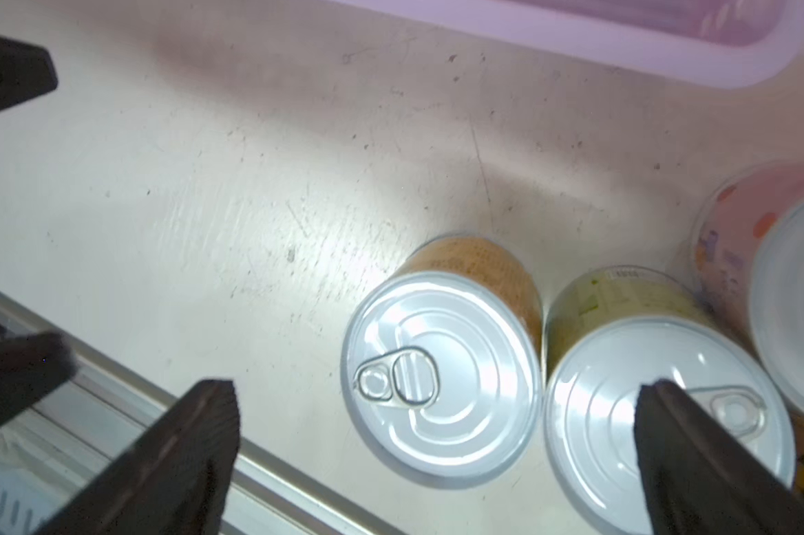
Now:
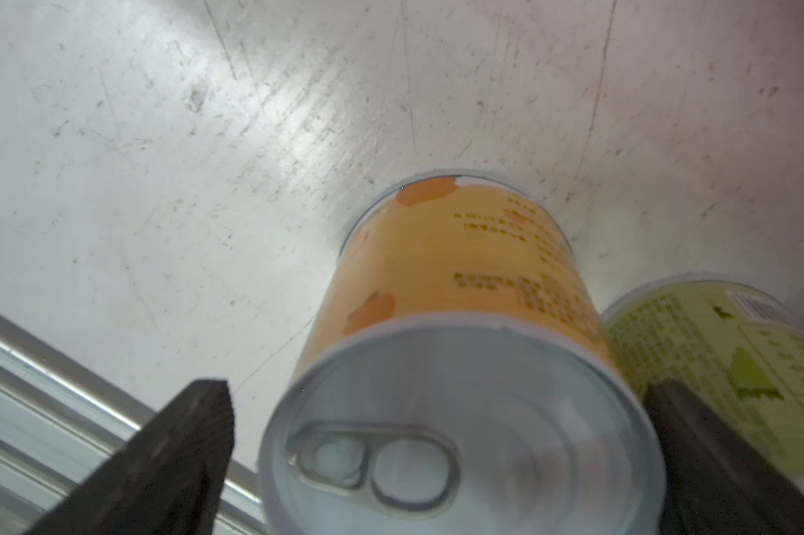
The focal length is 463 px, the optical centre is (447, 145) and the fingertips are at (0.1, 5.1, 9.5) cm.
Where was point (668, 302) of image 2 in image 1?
[572, 288]
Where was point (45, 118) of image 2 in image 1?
[226, 288]
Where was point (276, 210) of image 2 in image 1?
[341, 305]
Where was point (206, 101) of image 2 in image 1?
[295, 254]
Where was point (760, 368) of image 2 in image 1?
[596, 299]
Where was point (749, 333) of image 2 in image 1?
[602, 285]
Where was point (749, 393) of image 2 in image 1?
[584, 312]
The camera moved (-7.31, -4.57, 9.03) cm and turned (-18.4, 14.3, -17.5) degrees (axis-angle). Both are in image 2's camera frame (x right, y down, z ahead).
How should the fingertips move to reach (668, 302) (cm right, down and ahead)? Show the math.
Same point in image 1: (572, 288)
Lens distortion: small
Without the rotation = (572, 288) rotated by (18.4, -14.3, 17.5) degrees = (428, 146)
Parallax in x = 428 - 668 = -240 px
Pixels from centre = 428 - 447 = -19 px
Depth = (focal length * move right - pixels from centre * move ahead) / parallax = (463 * (-7.31) - (-19) * 9.03) / (-240) = (-3384.53 - (-171.57)) / (-240) = -3212.96 / (-240) = 13.4 cm
Right of the camera ~ 6.4 cm
Down from the camera ~ 4.2 cm
Offset = (right, down, depth) - fingertips = (6.4, 4.2, 13.4) - (0.1, 5.1, 9.5) = (6.3, -0.9, 3.9) cm
Between the fingers? no
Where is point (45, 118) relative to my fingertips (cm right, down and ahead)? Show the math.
Same point in image 1: (226, 288)
Lens distortion: small, but non-square pixels can throw off triangulation
Depth by eye ~ 13.1 cm
Right of the camera = (x - centre x) * depth / focal length = (45 - 447) * 13.1 / 463 = -11.4 cm
Down from the camera = (y - centre y) * depth / focal length = (118 - 145) * 13.1 / 463 = -0.8 cm
Offset = (right, down, depth) - fingertips = (-11.4, -0.8, 13.1) - (0.1, 5.1, 9.5) = (-11.5, -5.9, 3.6) cm
Between the fingers? no
